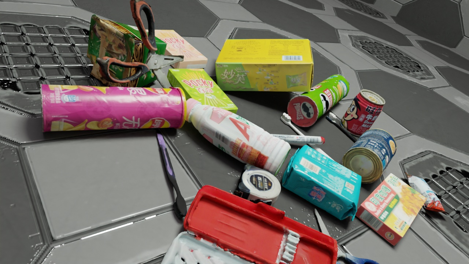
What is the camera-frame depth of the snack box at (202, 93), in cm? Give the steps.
Opposite edges: (168, 81), (235, 105)
Physical span across the line of sight: about 14.7 cm
Span in the image = sqrt((235 - 168)^2 + (105 - 81)^2) = 71 px
Focal length: about 340 px
Distance from the camera = focal length * physical span / span in the image = 340 * 14.7 / 71 = 70.4 cm
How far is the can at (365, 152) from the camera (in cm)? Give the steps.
Opposite edges: (390, 134), (355, 172)
Physical span across the line of sight: about 10.2 cm
Span in the image = sqrt((390 - 355)^2 + (172 - 134)^2) = 52 px
Distance from the camera = focal length * physical span / span in the image = 340 * 10.2 / 52 = 66.7 cm
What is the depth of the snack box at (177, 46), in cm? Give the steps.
Opposite edges: (156, 29), (202, 68)
Physical span across the line of sight: about 14.7 cm
Span in the image = sqrt((202 - 156)^2 + (68 - 29)^2) = 60 px
Distance from the camera = focal length * physical span / span in the image = 340 * 14.7 / 60 = 83.3 cm
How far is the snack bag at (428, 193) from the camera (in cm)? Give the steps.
Opposite edges: (407, 174), (445, 211)
Physical span across the line of sight: about 10.4 cm
Span in the image = sqrt((445 - 407)^2 + (211 - 174)^2) = 53 px
Distance from the camera = focal length * physical span / span in the image = 340 * 10.4 / 53 = 66.7 cm
